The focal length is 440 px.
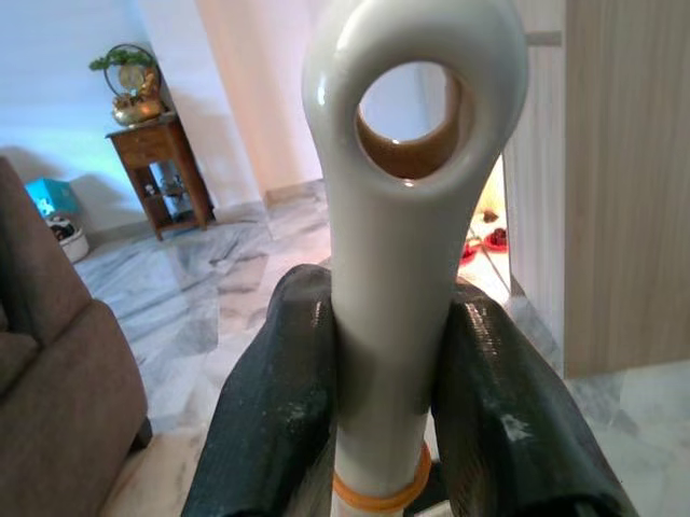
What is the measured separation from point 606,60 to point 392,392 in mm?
891

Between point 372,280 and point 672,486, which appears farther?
point 672,486

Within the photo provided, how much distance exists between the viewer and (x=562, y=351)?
42.29 inches

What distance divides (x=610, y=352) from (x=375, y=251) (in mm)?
1193

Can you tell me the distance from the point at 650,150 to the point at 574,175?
0.139 metres

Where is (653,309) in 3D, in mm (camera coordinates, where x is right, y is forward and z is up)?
(685, 990, -121)

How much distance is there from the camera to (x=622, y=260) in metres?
0.931

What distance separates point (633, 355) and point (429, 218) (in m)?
1.225

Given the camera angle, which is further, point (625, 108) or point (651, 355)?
point (651, 355)

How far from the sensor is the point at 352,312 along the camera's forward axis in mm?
70

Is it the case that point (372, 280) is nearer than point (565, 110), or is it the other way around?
point (372, 280)

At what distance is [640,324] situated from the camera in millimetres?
1011

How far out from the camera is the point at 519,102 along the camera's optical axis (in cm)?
6.7

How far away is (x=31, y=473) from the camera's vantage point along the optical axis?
80.3 cm

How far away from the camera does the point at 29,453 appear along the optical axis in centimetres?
80.2

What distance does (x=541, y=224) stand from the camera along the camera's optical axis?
3.427 ft

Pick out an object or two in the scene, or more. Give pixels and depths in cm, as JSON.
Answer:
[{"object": "broom handle", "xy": [410, 248], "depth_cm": 6.2}]

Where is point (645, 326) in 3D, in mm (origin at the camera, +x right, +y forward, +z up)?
(682, 1014, -163)
